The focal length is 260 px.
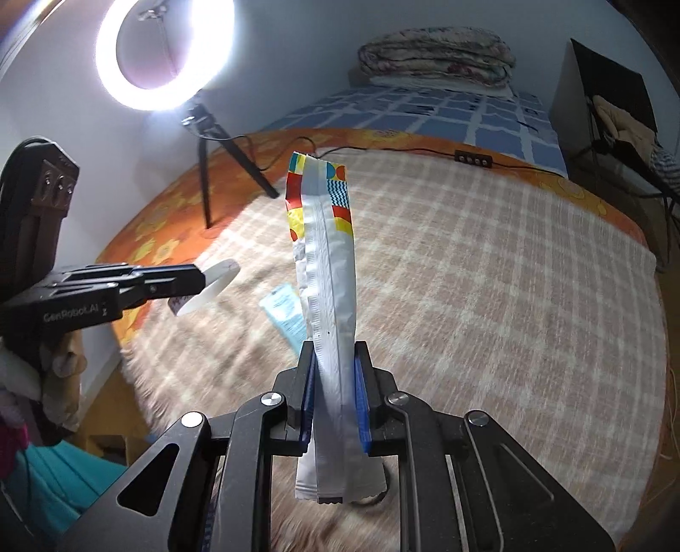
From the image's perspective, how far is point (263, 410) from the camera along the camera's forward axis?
7.1cm

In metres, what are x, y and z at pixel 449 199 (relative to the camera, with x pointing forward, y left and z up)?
(0.307, -0.149, 0.108)

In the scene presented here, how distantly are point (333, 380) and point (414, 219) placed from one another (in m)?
0.246

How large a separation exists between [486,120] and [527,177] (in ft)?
1.247

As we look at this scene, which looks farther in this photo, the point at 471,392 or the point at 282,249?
the point at 282,249

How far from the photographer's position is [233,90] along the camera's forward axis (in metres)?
0.682

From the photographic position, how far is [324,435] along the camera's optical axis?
8.9cm

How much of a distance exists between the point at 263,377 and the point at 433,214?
0.852 feet

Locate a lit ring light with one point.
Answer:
(166, 51)

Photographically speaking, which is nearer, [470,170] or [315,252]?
[315,252]

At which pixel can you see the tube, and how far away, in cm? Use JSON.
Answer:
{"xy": [282, 314], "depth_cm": 24.6}

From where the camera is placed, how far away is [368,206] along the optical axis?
32.6 centimetres

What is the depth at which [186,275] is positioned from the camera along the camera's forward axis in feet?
0.484

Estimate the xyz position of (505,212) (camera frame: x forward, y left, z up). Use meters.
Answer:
(0.276, -0.219, 0.089)

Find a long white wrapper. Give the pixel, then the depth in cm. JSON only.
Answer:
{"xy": [327, 263], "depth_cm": 12.6}

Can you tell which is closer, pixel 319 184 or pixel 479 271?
pixel 319 184

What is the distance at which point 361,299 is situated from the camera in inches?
9.54

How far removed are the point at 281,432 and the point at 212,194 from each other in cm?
53.4

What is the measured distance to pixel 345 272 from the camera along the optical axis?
12.6cm

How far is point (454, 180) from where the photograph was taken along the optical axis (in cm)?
33.1
